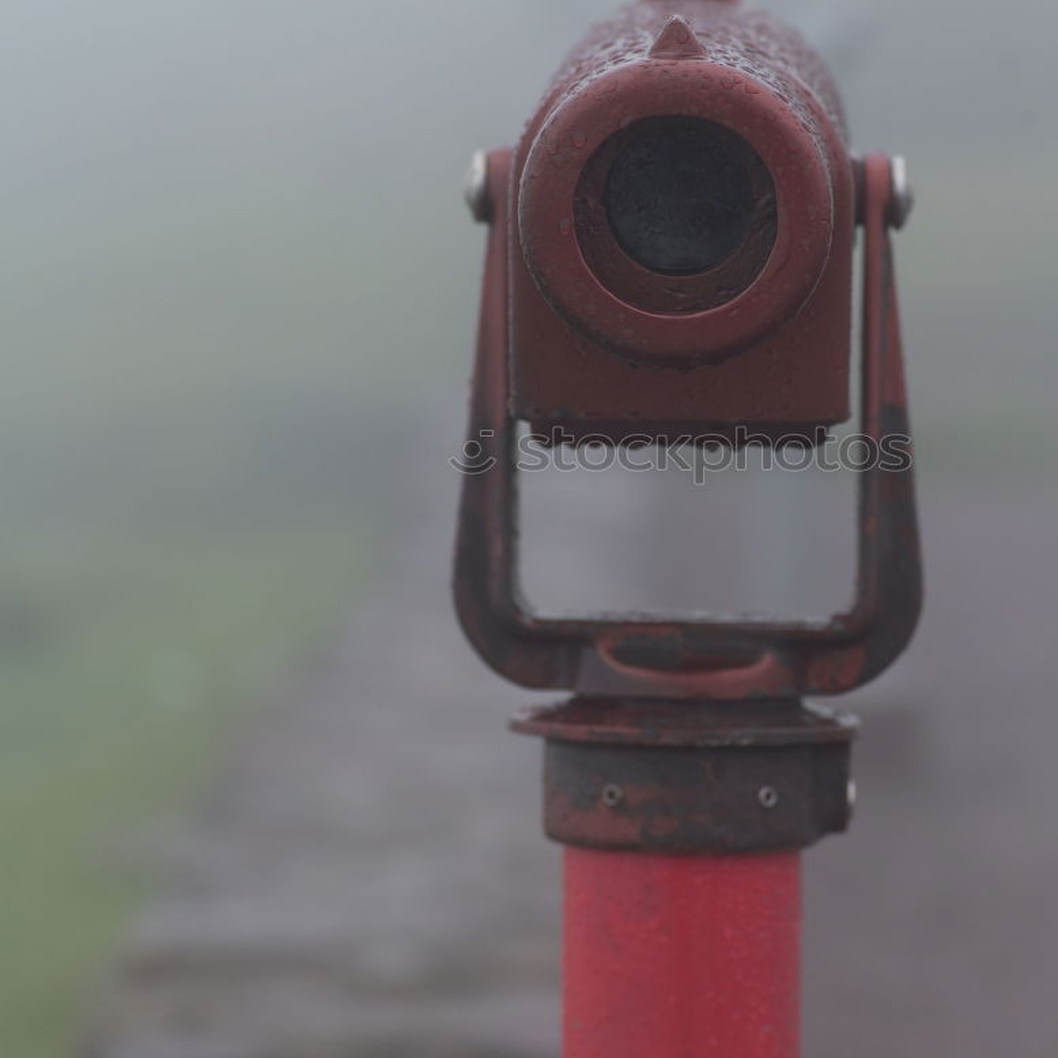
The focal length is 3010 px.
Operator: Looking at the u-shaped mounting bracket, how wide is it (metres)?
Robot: 0.23
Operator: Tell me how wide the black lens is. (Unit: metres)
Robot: 0.07
